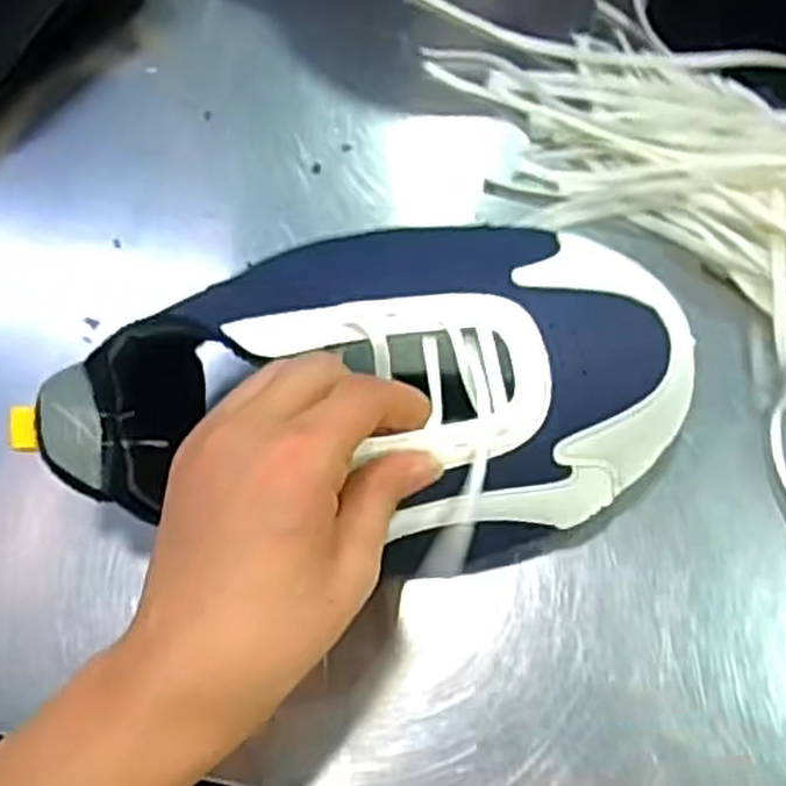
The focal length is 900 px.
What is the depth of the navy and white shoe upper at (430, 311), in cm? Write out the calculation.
Edge pixels: (10, 410), (690, 410)
True size ≈ 27.1 cm
Size in pixels = 690 - 10 = 680 px
Depth = focal length × true size / size in pixels = 900 × 27.1 / 680 = 35.9 cm
